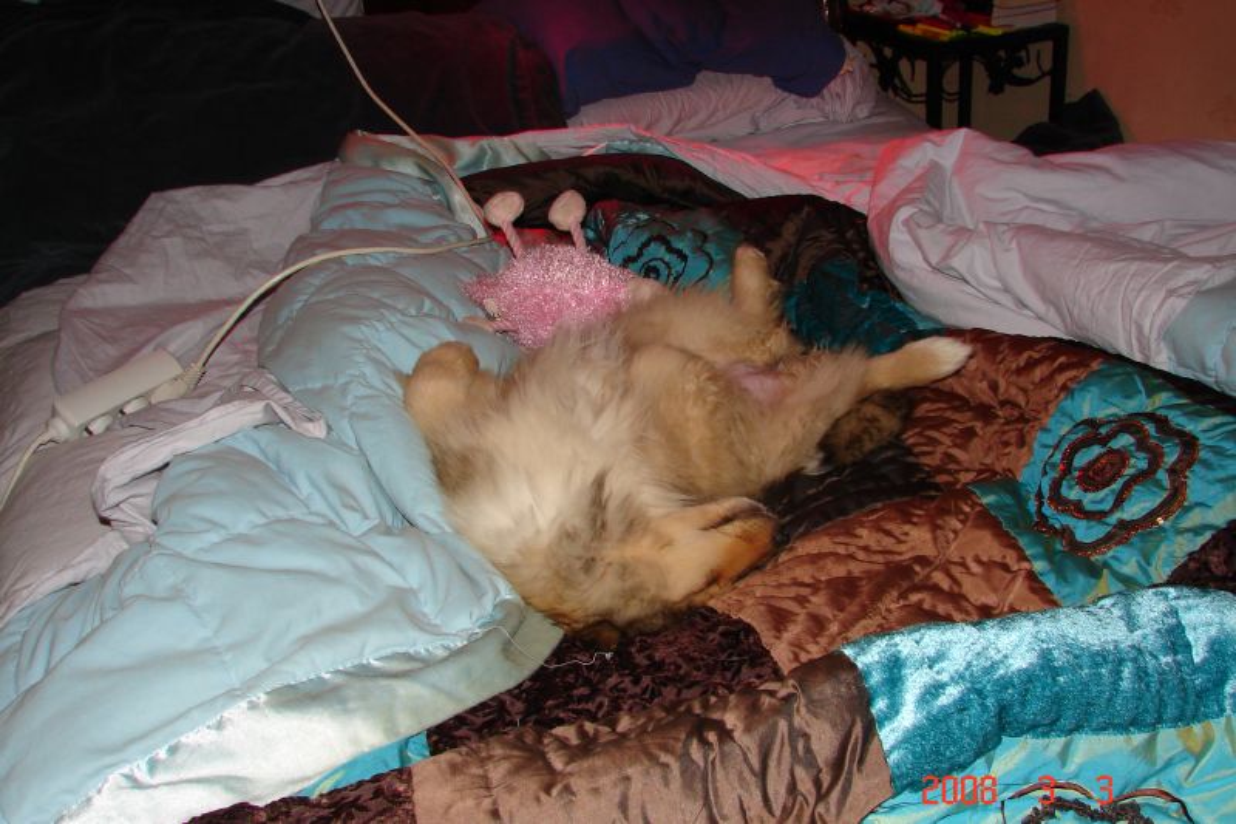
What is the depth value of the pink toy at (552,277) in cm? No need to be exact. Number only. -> 85
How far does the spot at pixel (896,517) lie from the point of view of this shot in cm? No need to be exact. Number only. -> 72
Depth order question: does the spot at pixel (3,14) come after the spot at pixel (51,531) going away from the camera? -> yes
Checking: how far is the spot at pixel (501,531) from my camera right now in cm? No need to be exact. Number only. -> 73
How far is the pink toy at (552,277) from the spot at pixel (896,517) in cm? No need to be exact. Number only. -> 32
